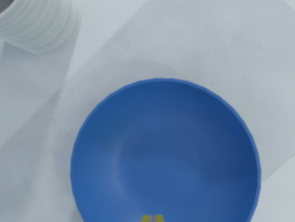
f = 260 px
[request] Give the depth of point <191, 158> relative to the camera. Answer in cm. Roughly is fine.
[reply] 28 cm
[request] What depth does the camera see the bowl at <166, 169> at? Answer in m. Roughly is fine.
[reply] 0.29 m
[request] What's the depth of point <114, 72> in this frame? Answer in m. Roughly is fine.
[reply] 0.30 m
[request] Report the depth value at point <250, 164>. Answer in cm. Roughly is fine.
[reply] 24 cm
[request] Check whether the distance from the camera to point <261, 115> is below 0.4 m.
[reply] yes
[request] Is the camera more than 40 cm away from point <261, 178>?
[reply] no
